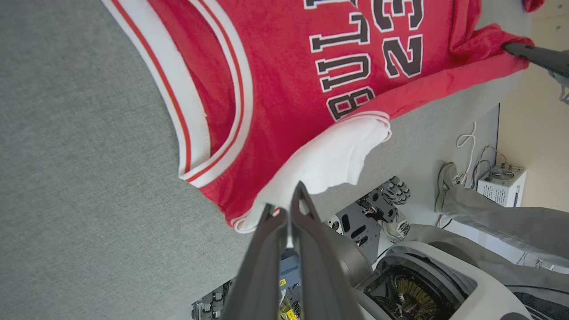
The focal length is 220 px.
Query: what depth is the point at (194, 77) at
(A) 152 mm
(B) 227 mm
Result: (A) 152 mm
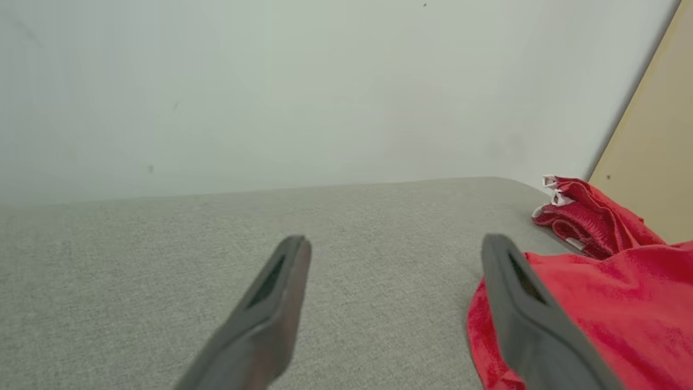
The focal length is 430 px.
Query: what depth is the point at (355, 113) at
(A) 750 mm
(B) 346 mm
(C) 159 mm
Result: (A) 750 mm
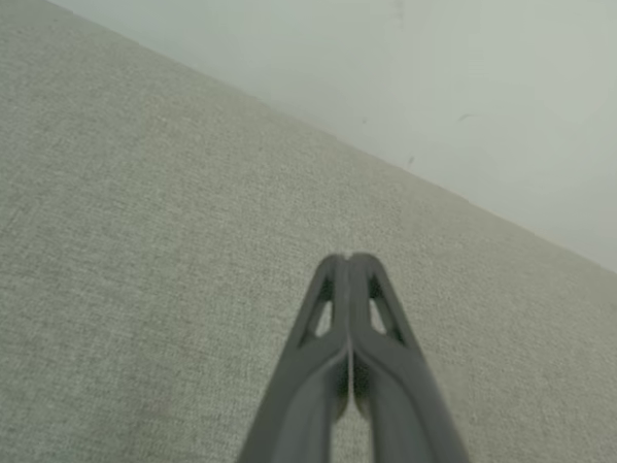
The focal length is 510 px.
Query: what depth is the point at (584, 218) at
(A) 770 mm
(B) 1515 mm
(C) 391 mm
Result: (A) 770 mm
